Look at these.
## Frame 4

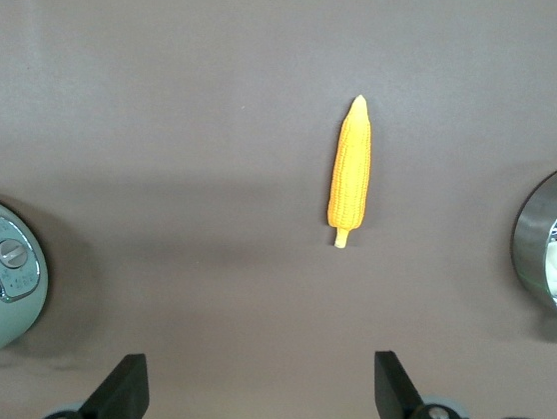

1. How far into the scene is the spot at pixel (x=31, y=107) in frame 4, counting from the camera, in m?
0.565
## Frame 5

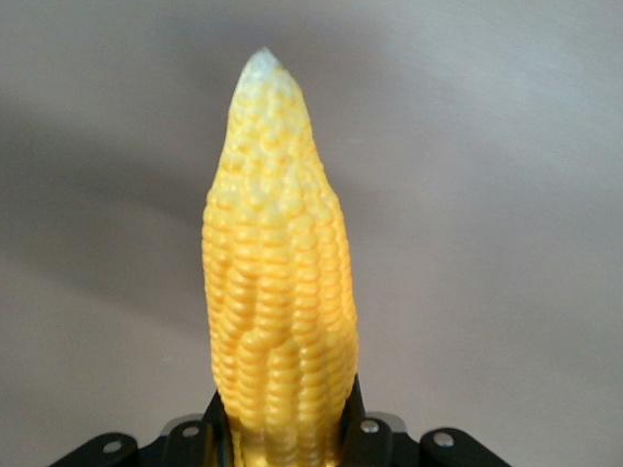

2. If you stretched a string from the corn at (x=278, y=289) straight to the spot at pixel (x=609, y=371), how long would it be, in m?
0.306
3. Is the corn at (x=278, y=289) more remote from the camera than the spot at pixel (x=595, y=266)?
no
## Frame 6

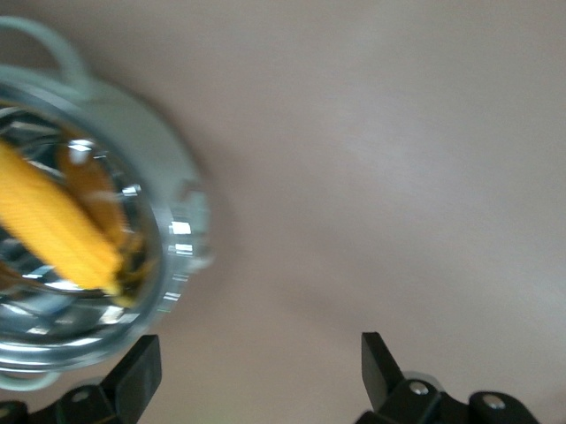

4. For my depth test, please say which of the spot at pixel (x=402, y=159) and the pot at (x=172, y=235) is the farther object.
spot at pixel (x=402, y=159)
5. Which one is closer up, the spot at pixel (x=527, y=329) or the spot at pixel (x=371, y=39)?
spot at pixel (x=371, y=39)
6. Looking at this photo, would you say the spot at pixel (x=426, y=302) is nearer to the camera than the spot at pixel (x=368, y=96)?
no
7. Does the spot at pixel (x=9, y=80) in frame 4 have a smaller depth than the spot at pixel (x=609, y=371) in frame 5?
no
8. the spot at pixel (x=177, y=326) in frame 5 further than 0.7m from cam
no
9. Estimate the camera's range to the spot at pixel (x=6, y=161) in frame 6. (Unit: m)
0.262
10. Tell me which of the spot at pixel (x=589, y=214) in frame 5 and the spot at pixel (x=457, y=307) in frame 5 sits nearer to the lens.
spot at pixel (x=589, y=214) in frame 5
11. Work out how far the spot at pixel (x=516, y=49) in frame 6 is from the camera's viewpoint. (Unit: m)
0.350
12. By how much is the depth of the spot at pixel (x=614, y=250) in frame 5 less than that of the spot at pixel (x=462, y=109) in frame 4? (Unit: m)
0.258
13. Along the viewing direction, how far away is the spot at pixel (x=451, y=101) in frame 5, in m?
0.239
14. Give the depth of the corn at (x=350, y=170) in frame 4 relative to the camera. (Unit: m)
0.510
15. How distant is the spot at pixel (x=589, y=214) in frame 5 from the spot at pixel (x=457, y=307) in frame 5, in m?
0.102
